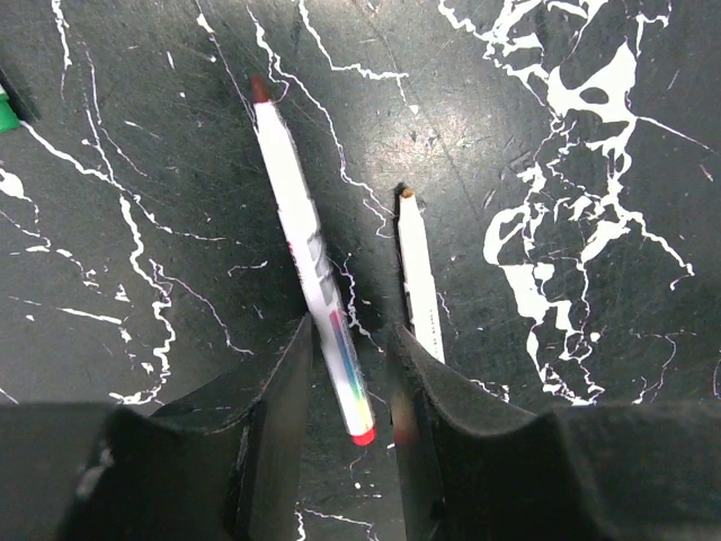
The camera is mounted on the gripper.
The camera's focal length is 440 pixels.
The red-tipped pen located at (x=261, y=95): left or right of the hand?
Left, judging by the image.
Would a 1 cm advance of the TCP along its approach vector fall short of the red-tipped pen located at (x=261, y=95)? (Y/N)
Y
